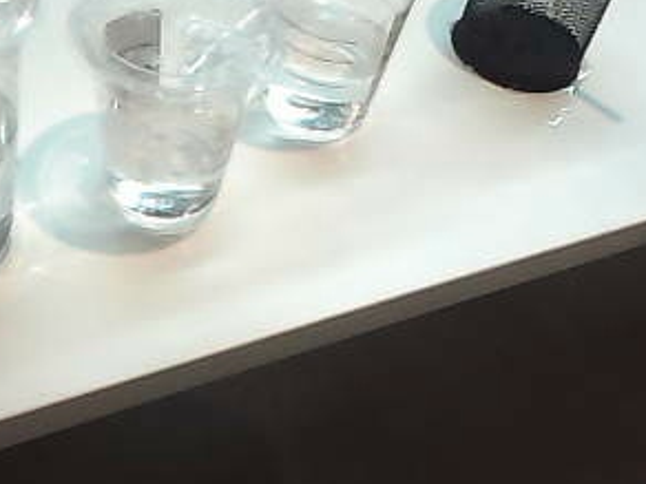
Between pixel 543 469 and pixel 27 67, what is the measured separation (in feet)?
3.165

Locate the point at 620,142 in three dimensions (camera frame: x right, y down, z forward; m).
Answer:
(0.179, -0.061, 0.617)

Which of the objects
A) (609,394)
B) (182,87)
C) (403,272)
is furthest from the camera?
(609,394)

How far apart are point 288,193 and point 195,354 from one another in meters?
0.117

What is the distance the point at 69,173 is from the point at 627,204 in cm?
31.2

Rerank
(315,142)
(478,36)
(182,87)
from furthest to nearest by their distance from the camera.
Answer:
(478,36), (315,142), (182,87)

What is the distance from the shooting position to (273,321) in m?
0.482

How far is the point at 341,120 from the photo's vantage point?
562 millimetres

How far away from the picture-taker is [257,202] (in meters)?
0.530

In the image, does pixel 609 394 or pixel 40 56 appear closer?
pixel 40 56

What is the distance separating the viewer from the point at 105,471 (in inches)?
47.37

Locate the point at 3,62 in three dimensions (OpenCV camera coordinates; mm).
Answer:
(-121, -68, 373)

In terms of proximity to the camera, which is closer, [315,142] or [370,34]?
[370,34]

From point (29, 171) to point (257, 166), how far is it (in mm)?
121

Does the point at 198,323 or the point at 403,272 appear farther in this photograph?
the point at 403,272

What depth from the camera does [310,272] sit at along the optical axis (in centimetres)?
50.6

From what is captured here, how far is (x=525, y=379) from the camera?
1.411 metres

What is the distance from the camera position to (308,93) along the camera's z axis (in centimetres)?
54.0

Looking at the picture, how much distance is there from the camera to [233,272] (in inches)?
19.56

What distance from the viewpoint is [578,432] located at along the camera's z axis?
1.369m

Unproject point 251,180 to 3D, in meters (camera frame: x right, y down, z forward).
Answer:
(-0.039, -0.034, 0.539)

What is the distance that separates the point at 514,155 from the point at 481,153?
2.0 cm

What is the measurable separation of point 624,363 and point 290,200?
1046 mm
